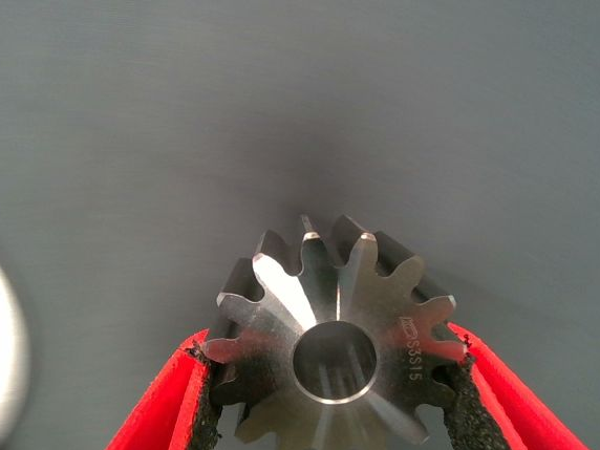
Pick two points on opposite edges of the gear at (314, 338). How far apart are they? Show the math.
Physical size ≈ 4.4 cm
Opposite edges: (228, 281), (416, 406)
Size in the image = √((416 − 228)² + (406 − 281)²) = 226 px
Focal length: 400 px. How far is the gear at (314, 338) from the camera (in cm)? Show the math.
Depth = focal length × physical size ÷ size in the image = 400 × 4.4 ÷ 226 = 7.8 cm
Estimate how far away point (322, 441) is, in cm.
7.8
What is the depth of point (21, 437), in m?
0.155
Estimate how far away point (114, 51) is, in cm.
13.0
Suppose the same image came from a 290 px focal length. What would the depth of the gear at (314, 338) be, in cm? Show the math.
Depth = focal length × physical size ÷ size in the image = 290 × 4.4 ÷ 226 = 5.6 cm
